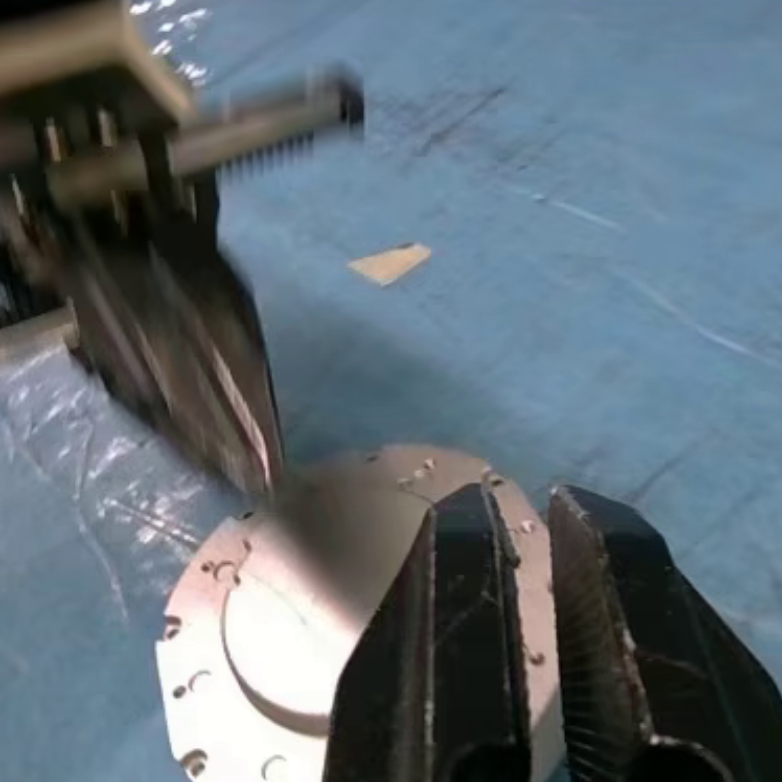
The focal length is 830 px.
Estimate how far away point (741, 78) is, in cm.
33.8
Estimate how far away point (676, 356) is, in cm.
24.9
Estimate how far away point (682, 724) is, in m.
0.06
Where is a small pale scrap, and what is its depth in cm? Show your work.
Pixel: (385, 266)
Edges: (361, 275), (429, 254)
Apparent span = √((429 − 361)² + (275 − 254)²) = 71 px
Actual span ≈ 2.7 cm
Depth = focal length × actual span / apparent span = 830 × 2.7 / 71 = 31.6 cm
